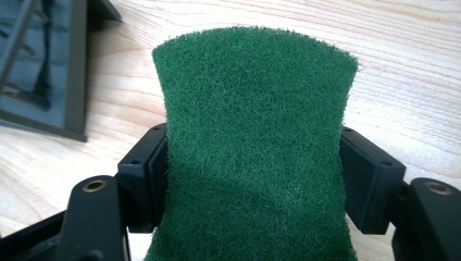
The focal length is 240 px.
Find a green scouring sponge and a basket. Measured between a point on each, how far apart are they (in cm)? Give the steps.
Green scouring sponge: pixel (256, 125), depth ≈ 7.1 cm
Basket: pixel (49, 70), depth ≈ 13.8 cm
Offset across the image ≈ 11.9 cm
Depth offset = 13.8 − 7.1 = 6.7 cm
Total distance = √(offset across the image² + depth offset²) = √(11.9² + 6.7²) = 13.7 cm
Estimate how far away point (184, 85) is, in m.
0.071
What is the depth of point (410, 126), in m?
0.134
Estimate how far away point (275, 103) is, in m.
0.071
